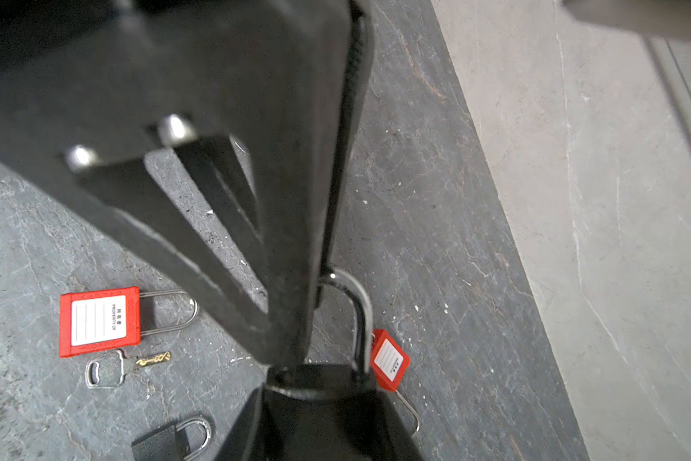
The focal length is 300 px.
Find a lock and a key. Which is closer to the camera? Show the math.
Lock: at (318, 398), depth: about 8.3 cm
Key: at (108, 369), depth: about 21.7 cm
Compare the depths: 8.3 < 21.7
Answer: lock
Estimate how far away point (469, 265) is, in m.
0.44
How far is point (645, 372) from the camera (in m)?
0.42
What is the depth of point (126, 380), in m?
0.22
